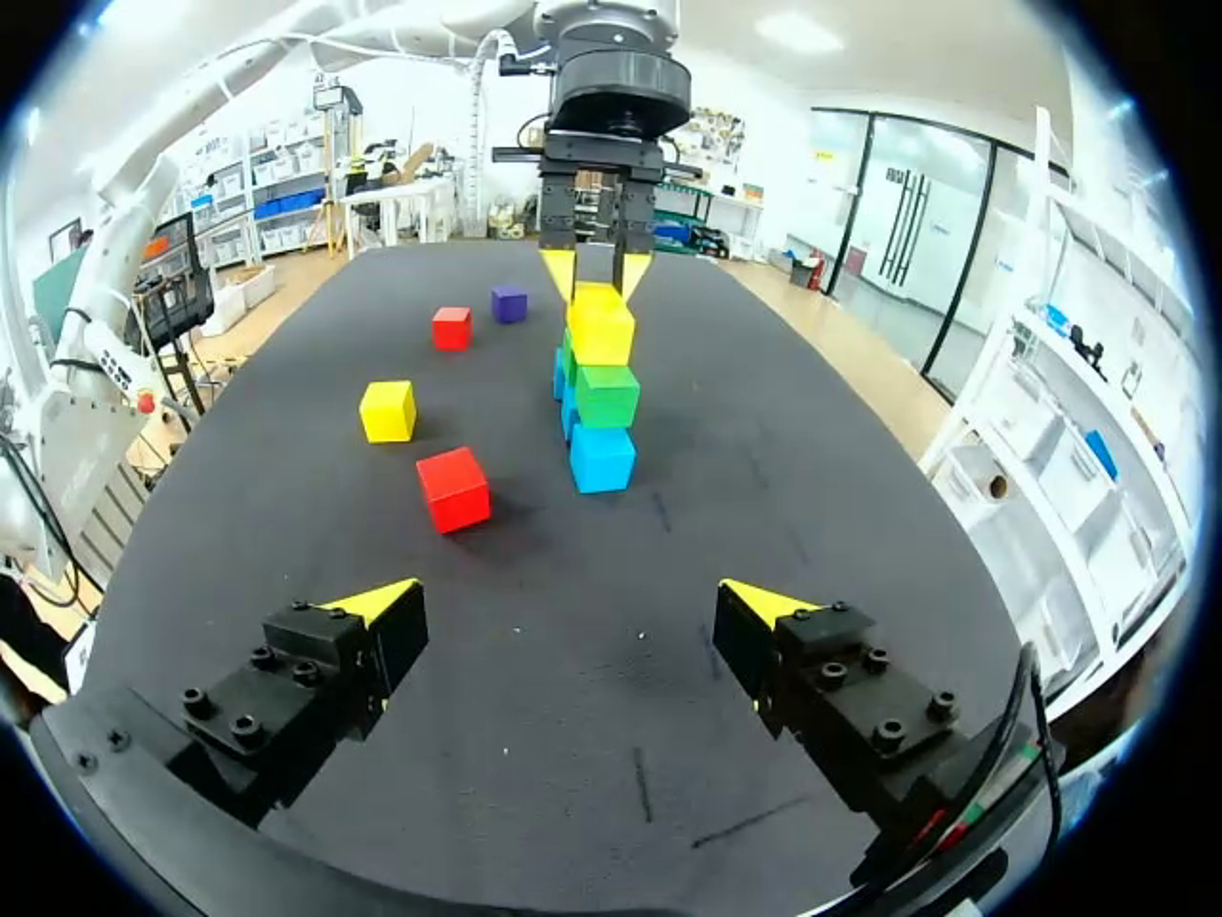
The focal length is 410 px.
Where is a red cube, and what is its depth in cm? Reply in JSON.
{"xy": [451, 476], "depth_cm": 19.6}
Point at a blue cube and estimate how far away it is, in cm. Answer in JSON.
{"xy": [600, 457], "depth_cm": 22.3}
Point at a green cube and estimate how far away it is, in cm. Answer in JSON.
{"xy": [608, 390], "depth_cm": 21.9}
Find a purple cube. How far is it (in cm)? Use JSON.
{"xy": [506, 297], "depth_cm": 38.4}
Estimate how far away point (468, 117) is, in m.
2.796
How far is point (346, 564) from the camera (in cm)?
17.9
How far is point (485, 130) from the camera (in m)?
2.958
